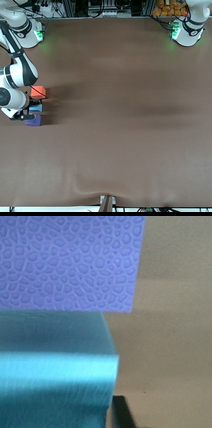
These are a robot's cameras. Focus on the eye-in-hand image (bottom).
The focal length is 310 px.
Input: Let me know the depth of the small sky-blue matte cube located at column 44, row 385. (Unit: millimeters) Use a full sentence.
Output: The small sky-blue matte cube located at column 44, row 385 lies at roughly 129 mm from the camera.
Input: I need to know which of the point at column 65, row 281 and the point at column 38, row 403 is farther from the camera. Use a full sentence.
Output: Checking the point at column 65, row 281 against the point at column 38, row 403, the farther from the camera turns out to be the point at column 38, row 403.
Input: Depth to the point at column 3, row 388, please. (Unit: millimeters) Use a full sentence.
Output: The point at column 3, row 388 lies at roughly 127 mm from the camera.
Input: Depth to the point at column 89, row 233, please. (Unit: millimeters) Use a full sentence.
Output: From the viewpoint of this photo, the point at column 89, row 233 is 102 mm away.
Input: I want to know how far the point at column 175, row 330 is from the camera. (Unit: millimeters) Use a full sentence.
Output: The point at column 175, row 330 lies at roughly 201 mm from the camera.
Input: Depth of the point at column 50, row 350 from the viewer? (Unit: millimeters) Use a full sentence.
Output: In camera coordinates, the point at column 50, row 350 has a depth of 124 mm.
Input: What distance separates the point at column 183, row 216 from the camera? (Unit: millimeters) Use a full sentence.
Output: The point at column 183, row 216 appears at a camera distance of 167 mm.
